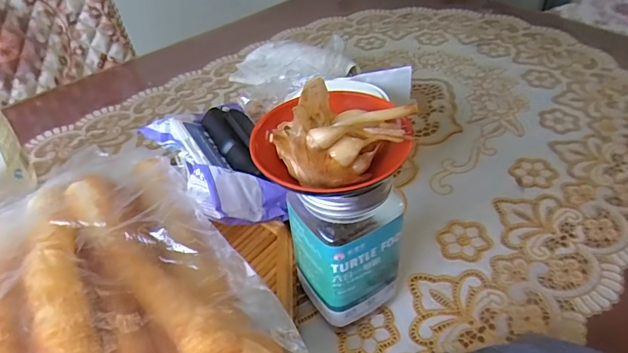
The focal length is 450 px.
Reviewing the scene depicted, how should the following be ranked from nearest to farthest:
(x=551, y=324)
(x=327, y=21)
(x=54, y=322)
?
(x=54, y=322)
(x=551, y=324)
(x=327, y=21)

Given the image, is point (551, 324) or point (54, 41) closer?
point (551, 324)

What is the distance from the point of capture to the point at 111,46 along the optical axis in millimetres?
854

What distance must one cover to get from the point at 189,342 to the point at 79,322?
0.230 ft

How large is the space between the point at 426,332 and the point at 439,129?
265 mm

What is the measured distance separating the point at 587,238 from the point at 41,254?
0.45 metres

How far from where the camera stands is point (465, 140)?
517 millimetres

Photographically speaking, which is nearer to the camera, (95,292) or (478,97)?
(95,292)

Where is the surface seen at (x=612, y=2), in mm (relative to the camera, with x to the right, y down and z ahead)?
(908, -531, 1365)

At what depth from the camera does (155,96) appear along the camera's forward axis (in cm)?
63.5

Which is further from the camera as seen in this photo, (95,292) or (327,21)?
(327,21)

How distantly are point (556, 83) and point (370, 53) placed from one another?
26.0 centimetres

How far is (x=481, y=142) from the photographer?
513mm

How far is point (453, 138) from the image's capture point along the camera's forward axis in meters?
0.52

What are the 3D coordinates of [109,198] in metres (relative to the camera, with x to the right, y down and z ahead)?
(-0.172, 0.019, 0.376)

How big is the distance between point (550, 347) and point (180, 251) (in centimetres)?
26.1

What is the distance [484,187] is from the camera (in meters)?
0.46

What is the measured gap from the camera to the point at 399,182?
18.61 inches

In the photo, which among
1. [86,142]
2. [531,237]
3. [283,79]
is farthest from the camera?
[86,142]

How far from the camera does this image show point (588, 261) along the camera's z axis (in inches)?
15.38

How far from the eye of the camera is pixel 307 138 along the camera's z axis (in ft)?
0.78

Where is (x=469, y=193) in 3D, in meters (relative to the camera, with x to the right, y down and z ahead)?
(0.158, 0.017, 0.457)

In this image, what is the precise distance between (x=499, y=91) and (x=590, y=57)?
14.5 centimetres
